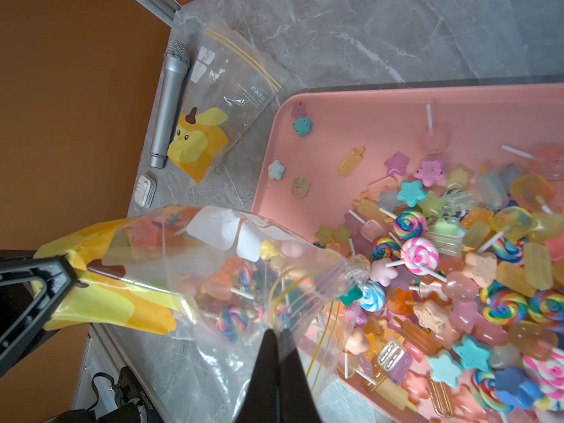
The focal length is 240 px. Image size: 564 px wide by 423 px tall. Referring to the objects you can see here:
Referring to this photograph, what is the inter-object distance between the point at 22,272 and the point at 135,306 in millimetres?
62

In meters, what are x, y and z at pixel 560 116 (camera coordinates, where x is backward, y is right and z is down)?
(-0.179, 0.207, -0.066)

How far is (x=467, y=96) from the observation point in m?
0.209

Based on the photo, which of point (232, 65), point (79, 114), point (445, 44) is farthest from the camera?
point (79, 114)

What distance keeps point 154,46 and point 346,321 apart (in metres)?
0.694

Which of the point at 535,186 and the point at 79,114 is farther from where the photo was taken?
the point at 79,114

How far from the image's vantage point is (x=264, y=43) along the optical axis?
0.372 meters

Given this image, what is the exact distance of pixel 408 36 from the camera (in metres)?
0.249

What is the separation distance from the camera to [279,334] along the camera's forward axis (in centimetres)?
8.8

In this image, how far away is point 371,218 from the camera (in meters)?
0.242

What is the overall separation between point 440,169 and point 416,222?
0.048 meters

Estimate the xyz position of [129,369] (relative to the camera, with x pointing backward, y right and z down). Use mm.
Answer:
(-483, -309, 298)

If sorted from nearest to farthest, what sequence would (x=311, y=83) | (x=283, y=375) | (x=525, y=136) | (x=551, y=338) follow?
(x=283, y=375) → (x=551, y=338) → (x=525, y=136) → (x=311, y=83)

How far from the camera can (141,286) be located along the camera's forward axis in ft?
0.426

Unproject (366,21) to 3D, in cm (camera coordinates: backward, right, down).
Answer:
(-27.7, 9.9, -20.8)

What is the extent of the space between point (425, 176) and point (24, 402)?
91.5 centimetres

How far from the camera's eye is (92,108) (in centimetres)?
50.4

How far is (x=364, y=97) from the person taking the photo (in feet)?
0.853

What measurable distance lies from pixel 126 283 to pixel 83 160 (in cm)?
53.8

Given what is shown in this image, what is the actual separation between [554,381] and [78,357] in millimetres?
874

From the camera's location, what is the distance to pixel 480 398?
18.0cm

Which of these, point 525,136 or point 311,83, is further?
point 311,83
